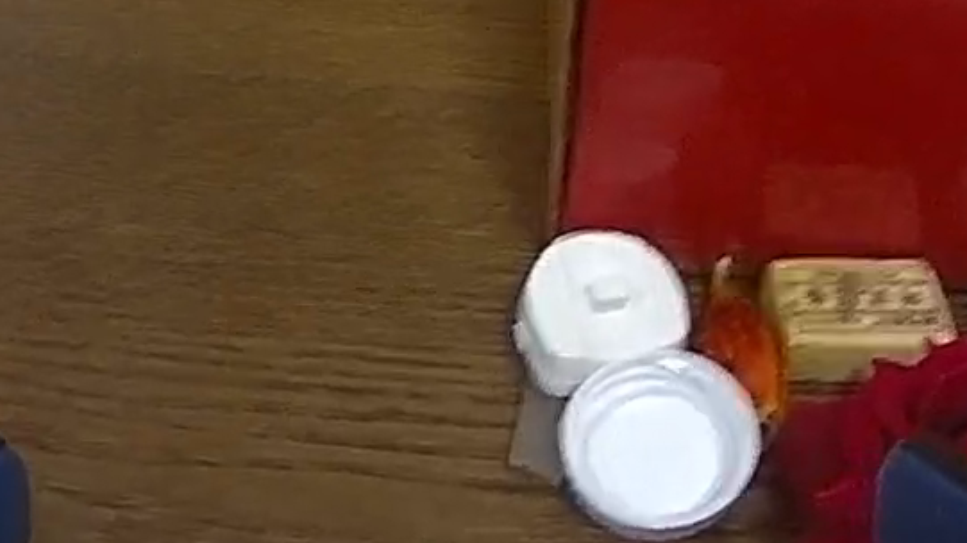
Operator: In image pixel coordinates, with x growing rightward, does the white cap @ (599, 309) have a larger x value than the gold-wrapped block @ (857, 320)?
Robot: No
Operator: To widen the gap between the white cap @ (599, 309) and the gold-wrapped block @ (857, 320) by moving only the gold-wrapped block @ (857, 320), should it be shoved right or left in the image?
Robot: Right
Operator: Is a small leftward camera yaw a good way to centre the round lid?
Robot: No
